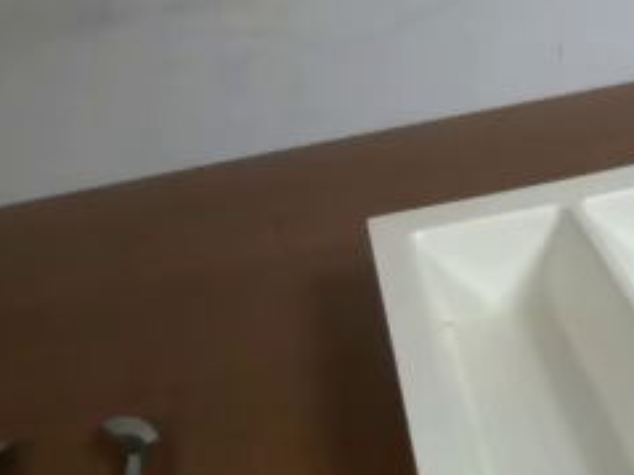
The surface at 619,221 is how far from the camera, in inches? About 15.7 inches.
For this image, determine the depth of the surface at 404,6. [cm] About 58.4 centimeters.
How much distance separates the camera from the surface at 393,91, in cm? About 61.0 centimeters.
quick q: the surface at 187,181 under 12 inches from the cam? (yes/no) No.
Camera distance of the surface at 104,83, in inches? About 23.8 inches.
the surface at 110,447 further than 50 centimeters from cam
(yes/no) No.
